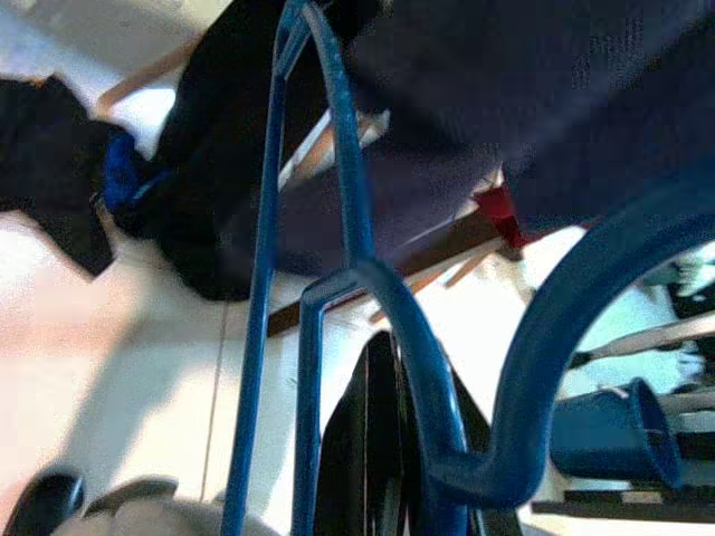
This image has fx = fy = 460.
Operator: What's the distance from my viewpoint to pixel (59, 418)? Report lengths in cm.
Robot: ~58.5 cm.
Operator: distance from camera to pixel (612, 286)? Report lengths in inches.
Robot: ~2.0 in.
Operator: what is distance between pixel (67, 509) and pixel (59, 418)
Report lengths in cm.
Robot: ~11.4 cm.
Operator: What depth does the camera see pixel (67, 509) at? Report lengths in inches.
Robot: ~20.9 in.
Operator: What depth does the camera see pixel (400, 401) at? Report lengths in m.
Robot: ~0.076 m.
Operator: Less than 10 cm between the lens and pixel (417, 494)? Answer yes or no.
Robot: Yes.
